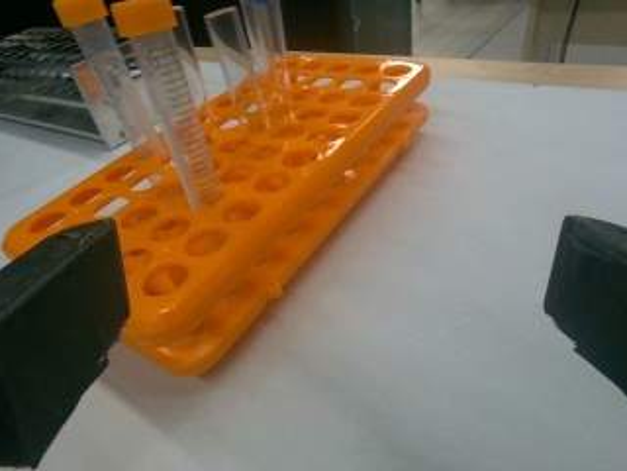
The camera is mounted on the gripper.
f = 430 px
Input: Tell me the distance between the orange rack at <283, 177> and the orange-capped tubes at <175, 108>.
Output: roughly 5.8 cm
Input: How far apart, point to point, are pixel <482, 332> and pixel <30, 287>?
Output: roughly 16.5 cm
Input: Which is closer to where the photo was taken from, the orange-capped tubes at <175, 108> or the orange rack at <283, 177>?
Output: the orange-capped tubes
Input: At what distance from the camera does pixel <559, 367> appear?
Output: roughly 15.9 cm
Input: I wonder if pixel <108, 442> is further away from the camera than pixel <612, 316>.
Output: yes
